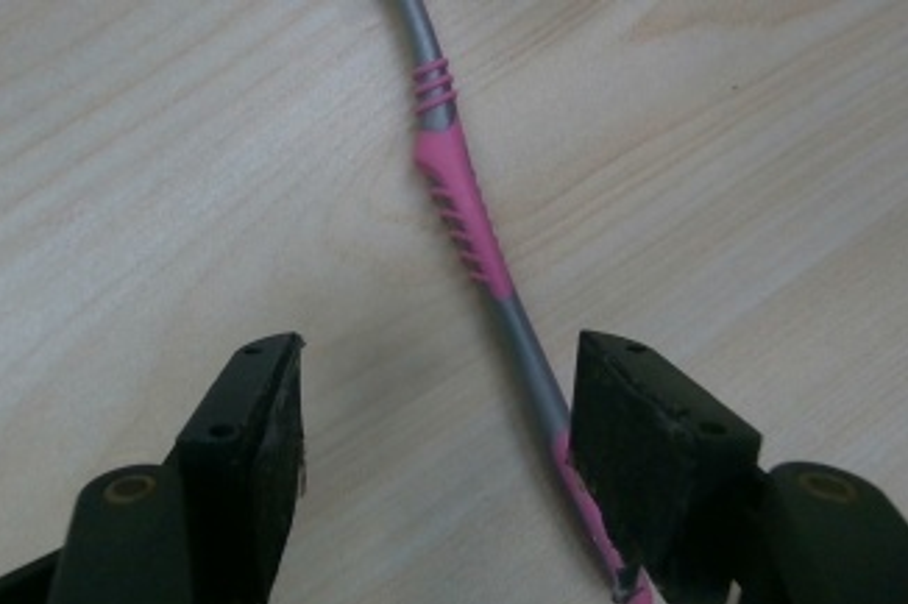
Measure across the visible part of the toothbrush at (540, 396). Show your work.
Physical size ~ 13.1 cm
Endpoints: (415, 71), (619, 601)
Size in the image = sqrt((619 - 415)**2 + (601 - 71)**2) = 568 px
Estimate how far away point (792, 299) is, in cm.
14.8
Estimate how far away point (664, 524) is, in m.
0.07
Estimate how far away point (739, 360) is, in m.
0.15
